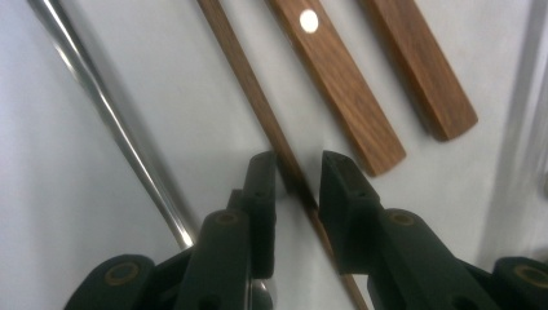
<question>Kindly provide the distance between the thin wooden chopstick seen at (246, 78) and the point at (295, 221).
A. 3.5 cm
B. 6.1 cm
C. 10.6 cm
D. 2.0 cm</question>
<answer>B</answer>
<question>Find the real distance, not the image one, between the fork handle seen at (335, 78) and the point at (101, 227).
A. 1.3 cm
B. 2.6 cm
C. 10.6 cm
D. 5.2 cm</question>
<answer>C</answer>
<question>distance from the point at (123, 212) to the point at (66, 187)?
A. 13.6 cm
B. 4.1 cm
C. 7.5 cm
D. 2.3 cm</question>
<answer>D</answer>
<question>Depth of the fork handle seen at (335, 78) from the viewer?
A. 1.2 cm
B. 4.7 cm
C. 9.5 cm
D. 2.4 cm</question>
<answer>C</answer>
